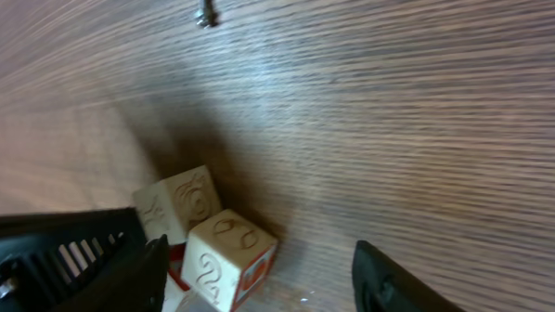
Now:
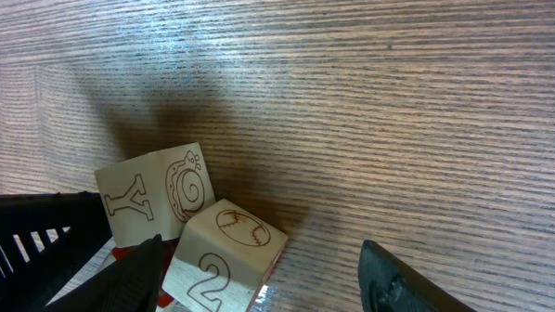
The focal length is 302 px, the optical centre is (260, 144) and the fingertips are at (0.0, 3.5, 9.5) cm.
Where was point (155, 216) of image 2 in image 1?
[170, 226]
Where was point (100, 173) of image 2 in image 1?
[135, 194]
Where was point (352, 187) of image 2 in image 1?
[319, 199]
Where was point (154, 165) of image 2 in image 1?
[166, 189]
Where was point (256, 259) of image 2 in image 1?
[239, 259]
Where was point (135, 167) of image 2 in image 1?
[155, 190]
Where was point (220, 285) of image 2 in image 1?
[215, 277]
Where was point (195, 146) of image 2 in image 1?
[202, 168]
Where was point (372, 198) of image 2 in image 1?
[336, 209]
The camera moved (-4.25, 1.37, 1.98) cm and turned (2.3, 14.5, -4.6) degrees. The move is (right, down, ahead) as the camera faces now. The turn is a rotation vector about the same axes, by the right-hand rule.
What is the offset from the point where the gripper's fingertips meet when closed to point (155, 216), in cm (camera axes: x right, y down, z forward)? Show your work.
Same point in image 1: (170, 226)
Lens distortion: small
Without the rotation = (170, 226) rotated by (-2.3, -14.5, 4.6) degrees = (68, 238)
Parallax in x = 68 − 155 = -87 px
Pixels from centre = 68 − 260 = -192 px
Depth = (focal length × move right − pixels from centre × move ahead) / parallax = (302 × (-4.25) − (-192) × 1.98) / (-87) = (-1283.5 − (-380.16)) / (-87) = -903.34 / (-87) = 10.4 cm
Right of the camera = (x − centre x) × depth / focal length = (155 − 260) × 10.4 / 302 = -3.6 cm
Down from the camera = (y − centre y) × depth / focal length = (216 − 144) × 10.4 / 302 = 2.5 cm
From the fingertips = (right, down, depth) − fingertips = (-3.6, 2.5, 10.4) − (0.0, 3.5, 9.5) = (-3.6, -1.0, 0.9) cm
Between the fingers? maybe
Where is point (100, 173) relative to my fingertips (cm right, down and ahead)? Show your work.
Same point in image 1: (135, 194)
Lens distortion: small
Without the rotation = (135, 194) rotated by (-2.3, -14.5, 4.6) degrees = (26, 200)
Parallax in x = 26 − 100 = -74 px
Pixels from centre = 26 − 260 = -234 px
Depth = (focal length × move right − pixels from centre × move ahead) / parallax = (302 × (-4.25) − (-234) × 1.98) / (-74) = (-1283.5 − (-463.32)) / (-74) = -820.18 / (-74) = 11.1 cm
Right of the camera = (x − centre x) × depth / focal length = (100 − 260) × 11.1 / 302 = -5.9 cm
Down from the camera = (y − centre y) × depth / focal length = (173 − 144) × 11.1 / 302 = 1.1 cm
From the fingertips = (right, down, depth) − fingertips = (-5.9, 1.1, 11.1) − (0.0, 3.5, 9.5) = (-5.9, -2.4, 1.6) cm
Between the fingers? no
